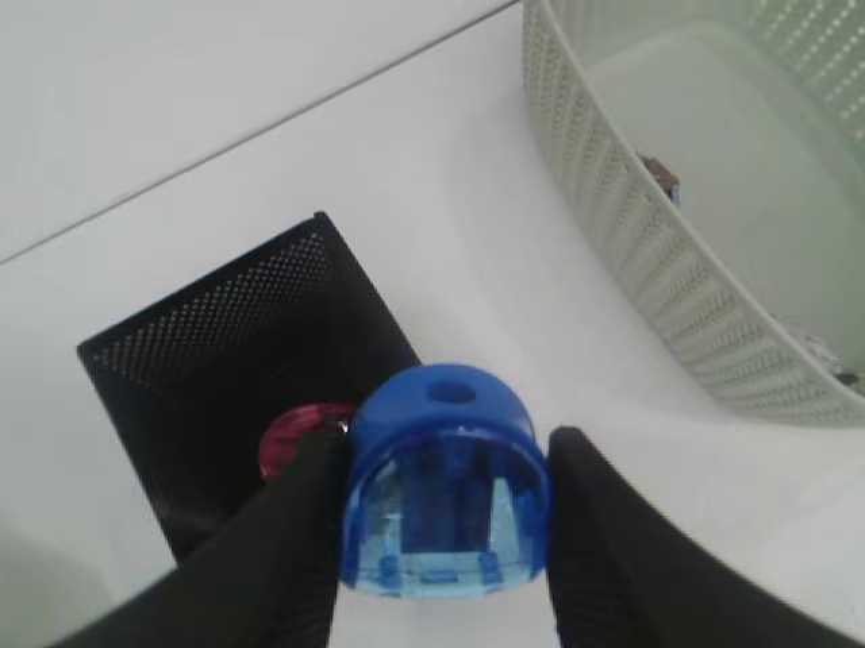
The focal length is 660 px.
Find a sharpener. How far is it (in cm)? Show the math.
Position in the image: (445, 488)
Edge pixels: (349, 480), (549, 480)
Apparent size = 549 - 349 = 200 px
Physical size ~ 3.1 cm
Depth = focal length * physical size / apparent size = 660 * 3.1 / 200 = 10.2 cm
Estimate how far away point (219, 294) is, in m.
0.181
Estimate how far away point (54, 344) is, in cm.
26.9
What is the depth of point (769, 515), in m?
0.253
